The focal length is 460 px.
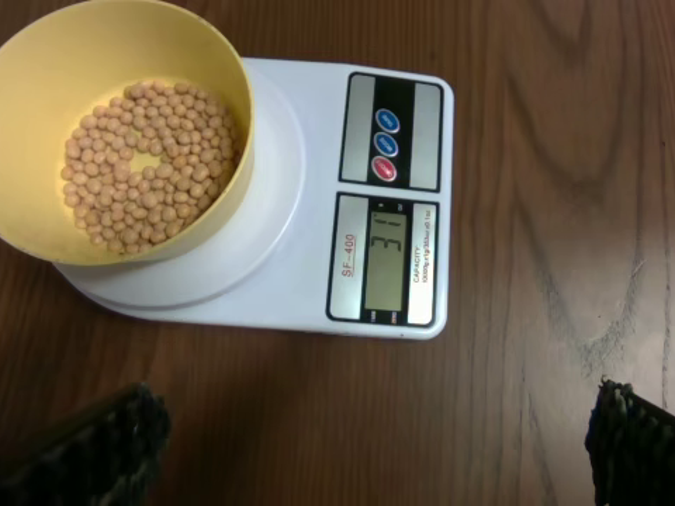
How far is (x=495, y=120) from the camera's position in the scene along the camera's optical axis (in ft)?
0.888

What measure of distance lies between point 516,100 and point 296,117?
0.448 feet

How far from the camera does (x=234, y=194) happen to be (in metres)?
0.198

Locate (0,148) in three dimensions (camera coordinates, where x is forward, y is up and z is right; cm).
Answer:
(20.9, 4.5, -14.4)

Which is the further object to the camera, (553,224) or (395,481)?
(553,224)

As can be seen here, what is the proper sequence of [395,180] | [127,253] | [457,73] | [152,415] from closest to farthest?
[152,415] < [127,253] < [395,180] < [457,73]

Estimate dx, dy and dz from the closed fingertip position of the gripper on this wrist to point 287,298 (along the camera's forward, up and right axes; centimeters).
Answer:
(13.9, 1.1, -3.3)

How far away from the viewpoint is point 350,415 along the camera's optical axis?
239 millimetres

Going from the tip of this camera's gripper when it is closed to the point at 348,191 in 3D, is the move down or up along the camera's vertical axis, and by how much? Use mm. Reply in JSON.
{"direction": "up", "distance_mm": 67}

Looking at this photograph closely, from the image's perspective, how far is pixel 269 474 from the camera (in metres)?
0.236

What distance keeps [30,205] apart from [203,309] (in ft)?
0.281

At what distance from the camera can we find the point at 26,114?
22.0 centimetres

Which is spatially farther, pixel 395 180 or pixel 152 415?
pixel 395 180

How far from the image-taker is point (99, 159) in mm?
232

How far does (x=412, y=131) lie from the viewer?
0.256 meters

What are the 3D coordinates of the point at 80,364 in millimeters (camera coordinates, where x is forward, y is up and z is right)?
(259, -60, -138)

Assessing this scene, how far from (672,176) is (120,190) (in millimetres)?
303

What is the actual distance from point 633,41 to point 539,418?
243 mm

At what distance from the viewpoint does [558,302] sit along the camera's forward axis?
242 millimetres

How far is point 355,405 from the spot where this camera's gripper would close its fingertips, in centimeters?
15.2

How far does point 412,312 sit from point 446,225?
0.051 m

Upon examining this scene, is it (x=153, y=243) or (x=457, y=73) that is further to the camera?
(x=457, y=73)

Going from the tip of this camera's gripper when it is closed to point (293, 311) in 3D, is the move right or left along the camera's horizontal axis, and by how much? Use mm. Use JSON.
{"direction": "left", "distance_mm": 30}

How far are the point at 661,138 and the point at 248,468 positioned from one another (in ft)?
0.992

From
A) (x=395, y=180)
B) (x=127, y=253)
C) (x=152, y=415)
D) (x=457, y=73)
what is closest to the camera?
(x=152, y=415)

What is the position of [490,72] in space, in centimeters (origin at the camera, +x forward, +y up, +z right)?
(27.9, 11.4, 9.6)

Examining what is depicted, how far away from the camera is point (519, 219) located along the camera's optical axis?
0.255m
